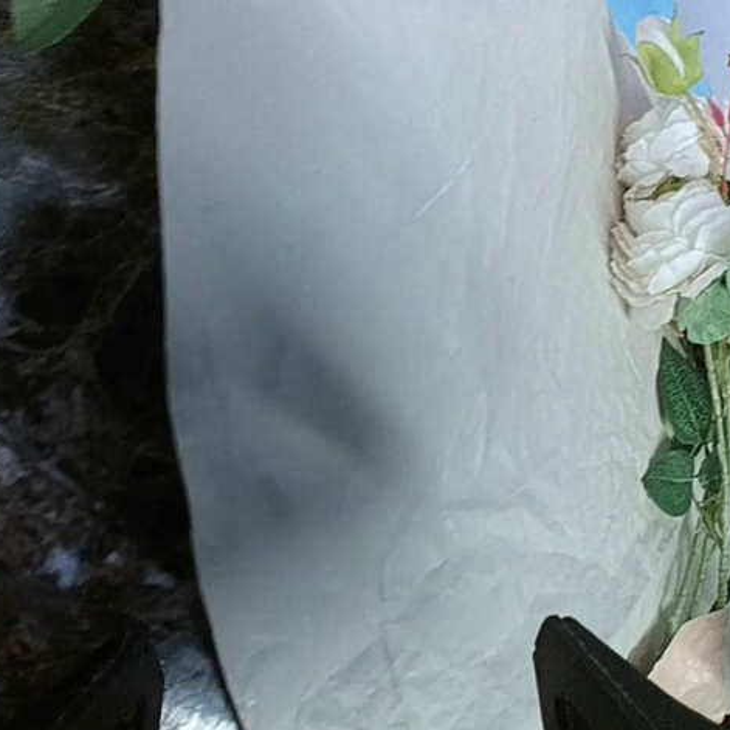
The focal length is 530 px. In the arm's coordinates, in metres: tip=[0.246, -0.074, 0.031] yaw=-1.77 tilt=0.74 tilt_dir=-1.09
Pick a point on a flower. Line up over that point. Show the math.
Flower: at (671, 244)
Spot straight below the gripper: (285, 612)
Gap right in the picture ≈ 0.147 m
Gap up in the picture ≈ 0.103 m
Picture right, in the arm's axes = (cos(yaw), sin(yaw)) = (cos(-1.77), sin(-1.77)) = (-0.198, -0.980)
Picture up, in the arm's axes = (-sin(yaw), cos(yaw)) = (0.980, -0.198)
Move = gap right · picture right + gap up · picture up = 0.147 · (-0.198, -0.980) + 0.103 · (0.980, -0.198) = (0.072, -0.164) m
Target = tip + move = (0.246, -0.074) + (0.072, -0.164) = (0.318, -0.238) m
Length of the move = √(0.072² + (-0.164)²) = 0.179 m
Lined up before moving (within 0.02 m)? 0.179 ≥ 0.02, so no
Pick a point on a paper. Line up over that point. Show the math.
Paper: at (414, 399)
Spot straight below the gripper: (285, 612)
Gap right in the picture ≈ 0.039 m
Gap up in the picture ≈ 0.049 m
Picture right, in the arm's axes = (cos(yaw), sin(yaw)) = (cos(-1.77), sin(-1.77)) = (-0.198, -0.980)
Picture up, in the arm's axes = (-sin(yaw), cos(yaw)) = (0.980, -0.198)
Move = gap right · picture right + gap up · picture up = 0.039 · (-0.198, -0.980) + 0.049 · (0.980, -0.198) = (0.040, -0.048) m
Target = tip + move = (0.246, -0.074) + (0.040, -0.048) = (0.286, -0.122) m
Length of the move = √(0.040² + (-0.048)²) = 0.062 m
Lined up before moving (within 0.02 m)? 0.062 ≥ 0.02, so no
